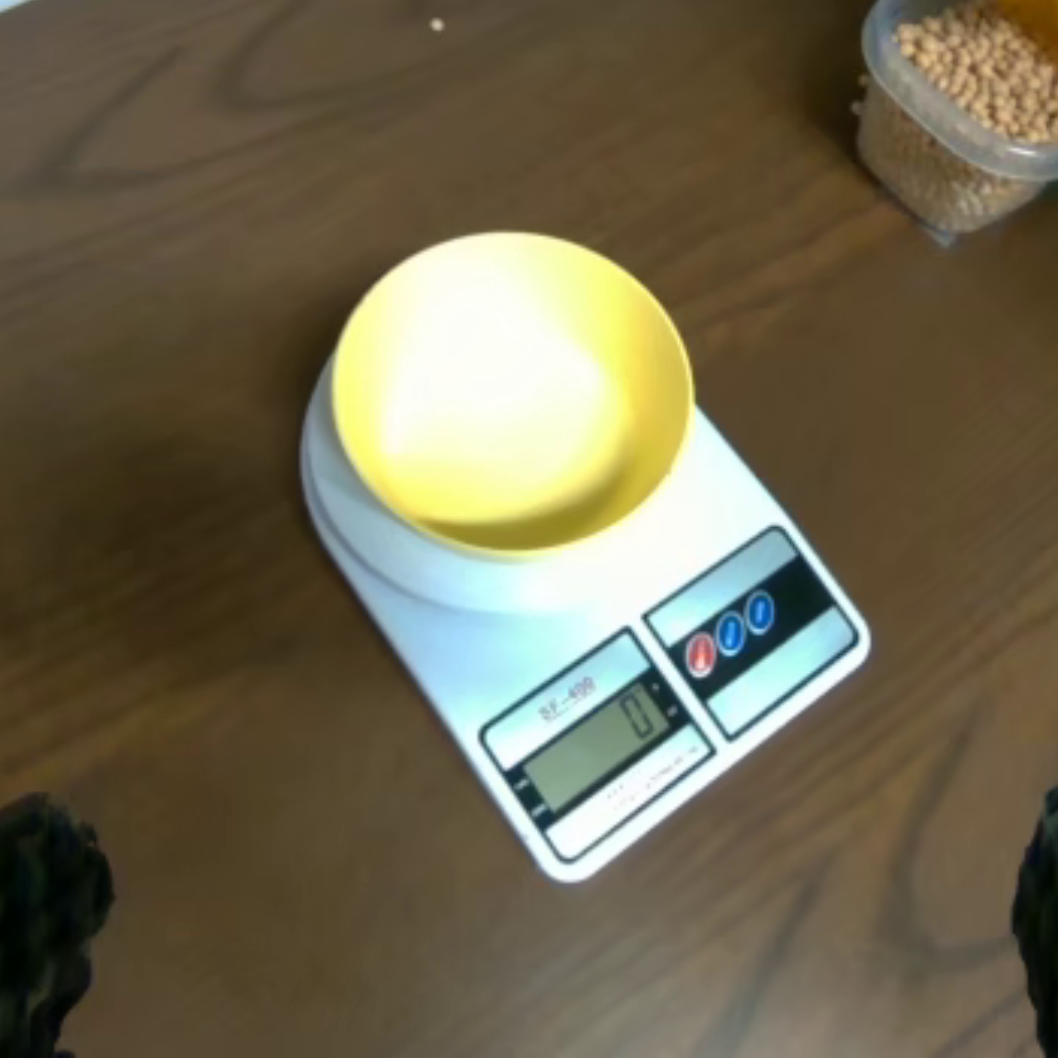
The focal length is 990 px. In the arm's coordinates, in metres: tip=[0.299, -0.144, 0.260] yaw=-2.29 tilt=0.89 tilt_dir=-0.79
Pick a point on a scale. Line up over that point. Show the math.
Scale: at (618, 660)
Spot straight below the gripper: (493, 933)
Error right in the picture ≈ 0.041 m
Error up in the picture ≈ 0.092 m
Picture right, in the arm's axes = (cos(yaw), sin(yaw)) = (cos(-2.29), sin(-2.29)) = (-0.659, -0.752)
Picture up, in the arm's axes = (-sin(yaw), cos(yaw)) = (0.752, -0.659)
Move = error right × picture right + error up × picture up = 0.041 × (-0.659, -0.752) + 0.092 × (0.752, -0.659) = (0.042, -0.091) m
New position = tip + move = (0.299, -0.144) + (0.042, -0.091) = (0.341, -0.235) m
Length of the move = √(0.042² + (-0.091)²) = 0.100 m
Lined up before the move (within 0.02 m)? 0.100 ≥ 0.02, so no
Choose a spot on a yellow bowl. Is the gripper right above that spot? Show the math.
Yellow bowl: at (512, 364)
Spot straight below the gripper: (493, 933)
Error right in the picture ≈ -0.003 m
Error up in the picture ≈ 0.197 m
Picture right, in the arm's axes = (cos(yaw), sin(yaw)) = (cos(-2.29), sin(-2.29)) = (-0.659, -0.752)
Picture up, in the arm's axes = (-sin(yaw), cos(yaw)) = (0.752, -0.659)
Move = error right × picture right + error up × picture up = -0.003 × (-0.659, -0.752) + 0.197 × (0.752, -0.659) = (0.150, -0.128) m
New position = tip + move = (0.299, -0.144) + (0.150, -0.128) = (0.449, -0.272) m
Length of the move = √(0.150² + (-0.128)²) = 0.197 m
Lined up (within 0.02 m)? 0.197 ≥ 0.02, so no
